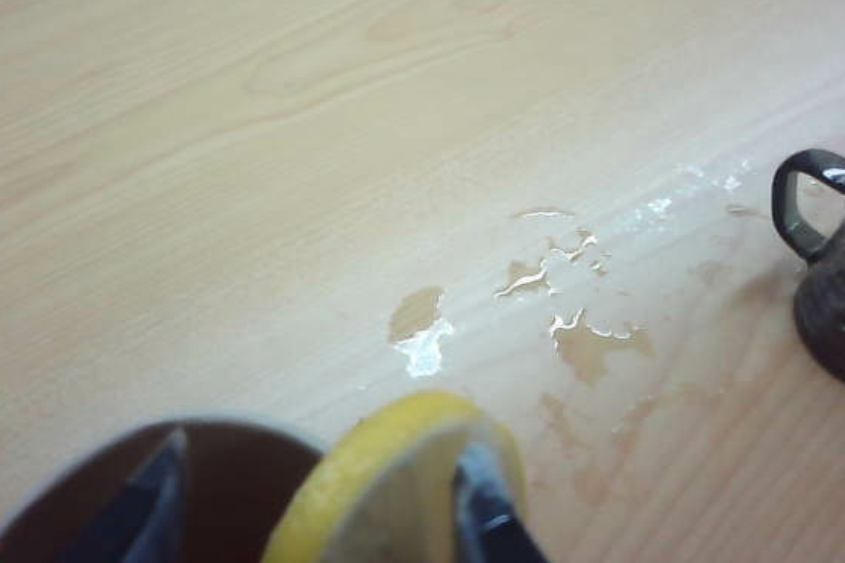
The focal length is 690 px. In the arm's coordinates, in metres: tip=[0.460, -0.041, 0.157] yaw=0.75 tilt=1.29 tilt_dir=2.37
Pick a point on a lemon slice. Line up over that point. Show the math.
Lemon slice: at (393, 481)
Spot straight below the gripper: (314, 476)
Offset right in the picture ~ 0.010 m
Offset up in the picture ~ -0.001 m
Picture right, in the arm's axes = (cos(yaw), sin(yaw)) = (cos(0.75), sin(0.75)) = (0.732, 0.682)
Picture up, in the arm's axes = (-sin(yaw), cos(yaw)) = (-0.682, 0.732)
Move = offset right * picture right + offset up * picture up = 0.010 * (0.732, 0.682) + (-0.001) * (-0.682, 0.732) = (0.008, 0.006) m
New position = tip + move = (0.460, -0.041) + (0.008, 0.006) = (0.468, -0.035) m
Distance to move = sqrt(0.008**2 + 0.006**2) = 0.010 m
Lined up before the move (within 0.02 m)? 0.010 < 0.02, so yes
